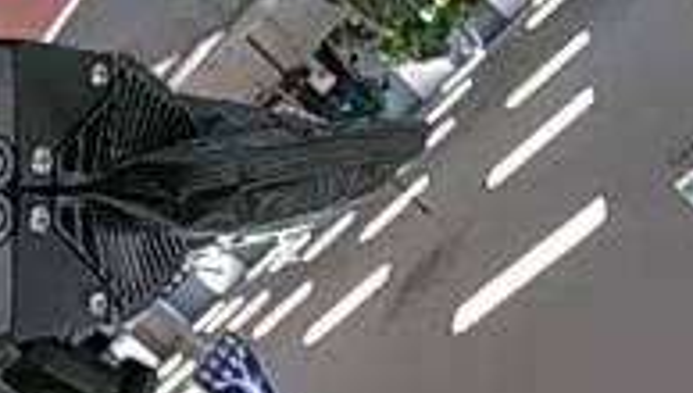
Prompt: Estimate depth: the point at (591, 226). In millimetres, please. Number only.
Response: 4168

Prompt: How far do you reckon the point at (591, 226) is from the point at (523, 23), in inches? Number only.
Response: 189.5

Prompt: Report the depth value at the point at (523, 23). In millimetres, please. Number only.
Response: 8450

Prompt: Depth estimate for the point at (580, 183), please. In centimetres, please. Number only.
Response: 482.0

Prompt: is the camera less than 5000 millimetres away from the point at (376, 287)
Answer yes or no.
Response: No.

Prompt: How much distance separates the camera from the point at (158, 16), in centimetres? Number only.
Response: 452.5

